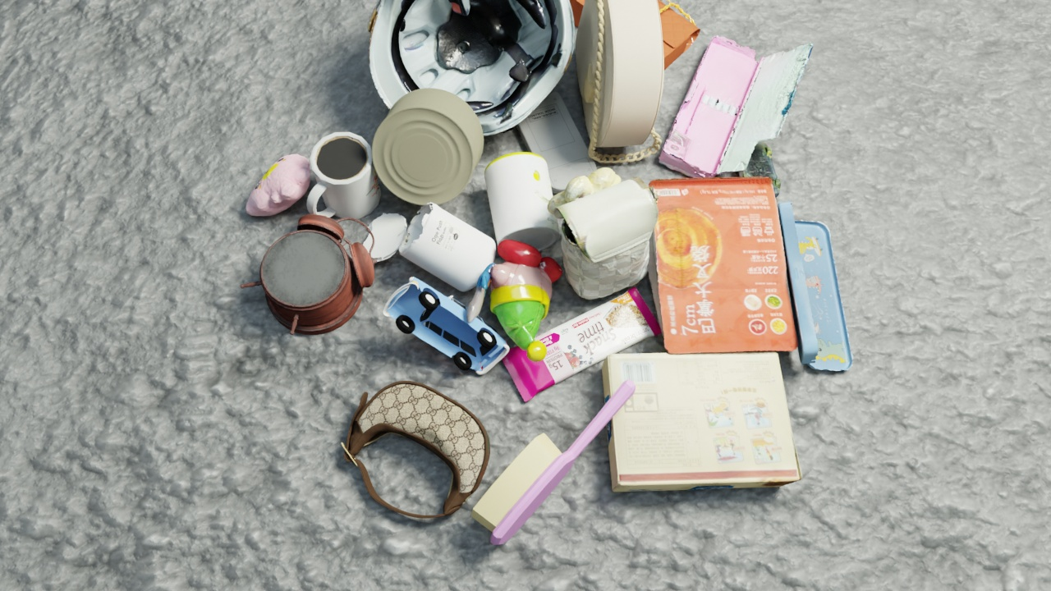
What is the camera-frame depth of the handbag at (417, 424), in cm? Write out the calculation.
Edge pixels: (350, 424), (482, 479)
Actual size across the line of sight ≈ 16.0 cm
Apparent size = sqrt((482 - 350)^2 + (479 - 424)^2) = 143 px
Focal length ≈ 750 px
Distance = focal length * actual size / apparent size = 750 * 16.0 / 143 = 83.9 cm
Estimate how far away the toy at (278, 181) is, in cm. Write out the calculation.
Edge pixels: (251, 216), (308, 159)
Actual size across the line of sight ≈ 10.2 cm
Apparent size = sqrt((308 - 251)^2 + (216 - 159)^2) = 81 px
Distance = focal length * actual size / apparent size = 750 * 10.2 / 81 = 94.4 cm
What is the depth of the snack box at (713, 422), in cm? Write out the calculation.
Edge pixels: (610, 422), (790, 422)
Actual size across the line of sight ≈ 20.9 cm
Apparent size = 790 - 610 = 180 px
Distance = focal length * actual size / apparent size = 750 * 20.9 / 180 = 87.1 cm
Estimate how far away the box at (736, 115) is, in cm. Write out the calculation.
Edge pixels: (660, 162), (811, 45)
Actual size across the line of sight ≈ 26.5 cm
Apparent size = sqrt((811 - 660)^2 + (162 - 45)^2) = 191 px
Distance = focal length * actual size / apparent size = 750 * 26.5 / 191 = 104.1 cm
